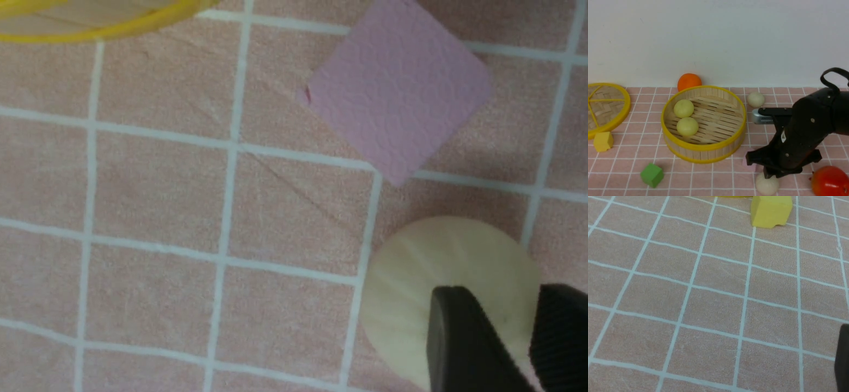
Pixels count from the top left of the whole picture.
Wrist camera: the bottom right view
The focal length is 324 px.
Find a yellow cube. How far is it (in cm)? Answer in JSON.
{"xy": [771, 209], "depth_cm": 33.0}
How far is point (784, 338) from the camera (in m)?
0.257
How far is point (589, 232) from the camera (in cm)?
28.1
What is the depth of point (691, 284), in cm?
27.0
